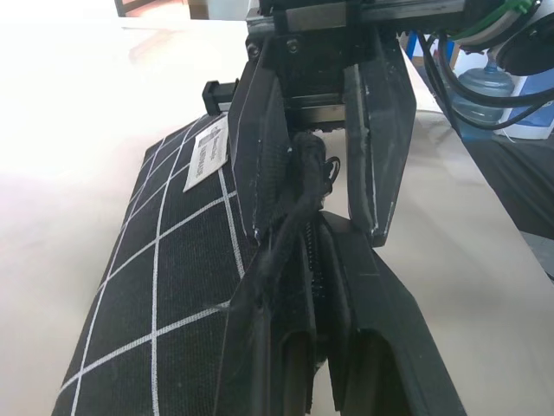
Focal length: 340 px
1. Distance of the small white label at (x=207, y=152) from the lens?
6.4 inches
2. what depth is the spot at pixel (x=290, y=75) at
4.8 inches
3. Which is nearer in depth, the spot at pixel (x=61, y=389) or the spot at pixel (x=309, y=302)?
the spot at pixel (x=309, y=302)
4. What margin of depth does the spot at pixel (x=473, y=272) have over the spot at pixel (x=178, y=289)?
3.1 inches
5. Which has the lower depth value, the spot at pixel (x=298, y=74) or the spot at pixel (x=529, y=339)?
the spot at pixel (x=298, y=74)
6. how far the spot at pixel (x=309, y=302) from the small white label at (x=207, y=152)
4.5 inches
